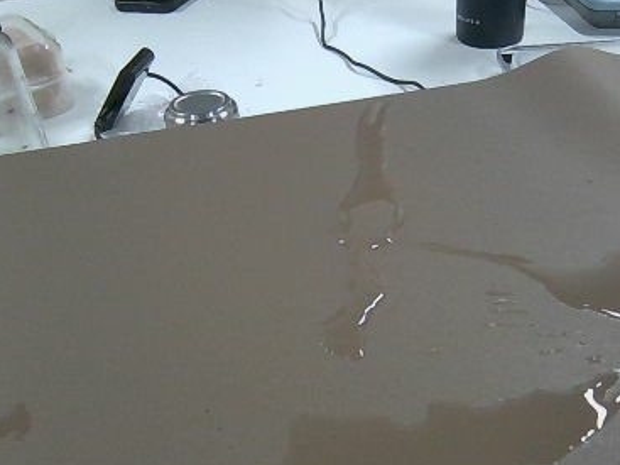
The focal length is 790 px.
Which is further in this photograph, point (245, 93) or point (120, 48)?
point (120, 48)

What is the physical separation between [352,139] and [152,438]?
0.224 meters

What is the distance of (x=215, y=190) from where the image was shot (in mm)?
408

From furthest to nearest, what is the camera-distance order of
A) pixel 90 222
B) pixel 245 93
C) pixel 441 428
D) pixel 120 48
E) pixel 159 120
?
pixel 120 48
pixel 245 93
pixel 159 120
pixel 90 222
pixel 441 428

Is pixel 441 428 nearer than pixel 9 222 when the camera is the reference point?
Yes

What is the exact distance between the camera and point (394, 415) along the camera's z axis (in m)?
0.266

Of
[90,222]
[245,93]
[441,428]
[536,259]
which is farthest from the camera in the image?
[245,93]

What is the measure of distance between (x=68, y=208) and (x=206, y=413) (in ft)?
0.558

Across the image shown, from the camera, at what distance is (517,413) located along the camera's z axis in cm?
26.0

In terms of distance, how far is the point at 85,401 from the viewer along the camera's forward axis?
0.948ft

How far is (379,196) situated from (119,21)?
0.677 meters

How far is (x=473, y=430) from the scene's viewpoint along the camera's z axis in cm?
25.6

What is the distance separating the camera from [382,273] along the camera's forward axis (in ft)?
1.099

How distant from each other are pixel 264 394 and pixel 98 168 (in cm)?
20.6

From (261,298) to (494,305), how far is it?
96 mm

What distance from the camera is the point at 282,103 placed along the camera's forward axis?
0.740 m

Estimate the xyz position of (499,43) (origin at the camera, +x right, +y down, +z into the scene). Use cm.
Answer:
(19.3, -19.2, 80.5)

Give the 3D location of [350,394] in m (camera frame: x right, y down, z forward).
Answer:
(0.014, 0.058, 0.276)

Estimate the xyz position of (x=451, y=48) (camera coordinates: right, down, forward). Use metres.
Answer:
(0.147, -0.189, 0.818)

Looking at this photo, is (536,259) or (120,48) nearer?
(536,259)

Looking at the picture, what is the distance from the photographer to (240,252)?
0.358m

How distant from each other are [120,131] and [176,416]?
0.465 m

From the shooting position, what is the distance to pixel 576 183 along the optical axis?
0.379 meters
